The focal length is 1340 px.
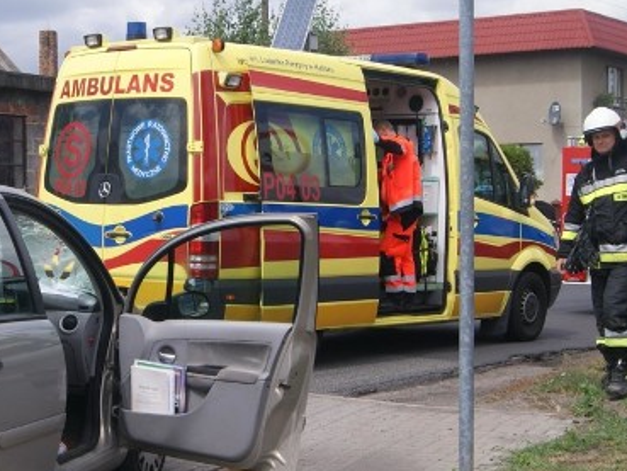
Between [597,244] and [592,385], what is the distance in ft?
3.63

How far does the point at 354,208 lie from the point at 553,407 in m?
3.11

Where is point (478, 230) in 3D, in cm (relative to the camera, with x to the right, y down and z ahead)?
(160, -5, 1338)

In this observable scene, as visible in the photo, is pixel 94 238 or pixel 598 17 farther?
pixel 598 17

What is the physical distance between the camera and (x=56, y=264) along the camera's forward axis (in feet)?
21.3

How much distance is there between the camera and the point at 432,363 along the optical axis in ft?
41.5

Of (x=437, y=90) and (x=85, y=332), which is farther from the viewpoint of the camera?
(x=437, y=90)

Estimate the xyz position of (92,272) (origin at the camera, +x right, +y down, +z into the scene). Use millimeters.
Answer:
(-1047, 177, 6321)

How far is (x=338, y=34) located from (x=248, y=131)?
1222 inches

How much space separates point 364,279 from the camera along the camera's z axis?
1214 centimetres

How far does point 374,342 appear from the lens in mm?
14334

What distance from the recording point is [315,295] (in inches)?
244

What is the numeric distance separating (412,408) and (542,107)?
39347mm

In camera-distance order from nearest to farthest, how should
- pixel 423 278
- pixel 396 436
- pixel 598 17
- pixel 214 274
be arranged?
pixel 396 436 → pixel 214 274 → pixel 423 278 → pixel 598 17

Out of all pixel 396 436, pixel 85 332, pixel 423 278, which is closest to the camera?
pixel 85 332

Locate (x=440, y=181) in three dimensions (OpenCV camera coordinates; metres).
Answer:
(1.20, -0.52, 13.02)

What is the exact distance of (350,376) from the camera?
1164 cm

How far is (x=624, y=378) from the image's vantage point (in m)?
9.94

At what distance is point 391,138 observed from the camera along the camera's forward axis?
42.4 ft

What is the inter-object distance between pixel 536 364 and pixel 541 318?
86.9 inches

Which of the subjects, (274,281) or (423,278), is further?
(423,278)

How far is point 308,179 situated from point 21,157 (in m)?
9.83

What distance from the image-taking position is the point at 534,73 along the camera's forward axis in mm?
47957
